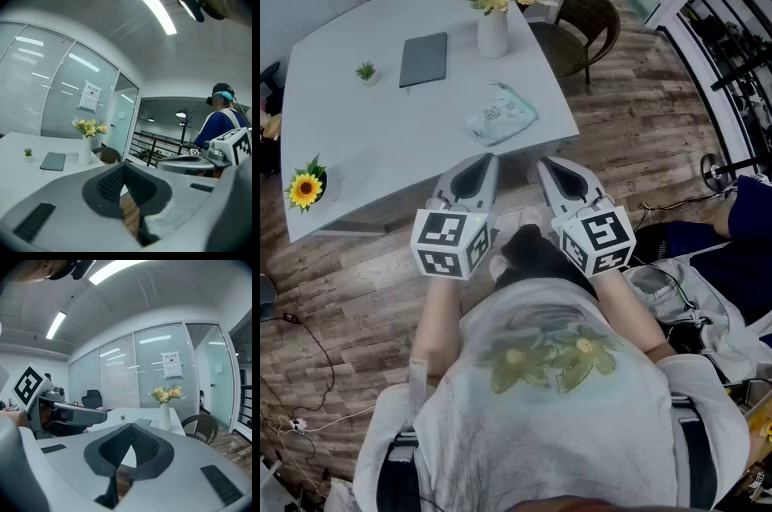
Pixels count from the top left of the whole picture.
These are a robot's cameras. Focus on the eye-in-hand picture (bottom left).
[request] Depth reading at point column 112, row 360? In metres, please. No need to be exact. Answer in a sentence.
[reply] From the viewpoint of this photo, point column 112, row 360 is 1.7 m away.
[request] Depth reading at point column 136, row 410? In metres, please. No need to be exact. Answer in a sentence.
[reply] From the viewpoint of this photo, point column 136, row 410 is 1.1 m away.
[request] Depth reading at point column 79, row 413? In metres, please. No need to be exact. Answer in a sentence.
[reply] From the viewpoint of this photo, point column 79, row 413 is 0.1 m away.
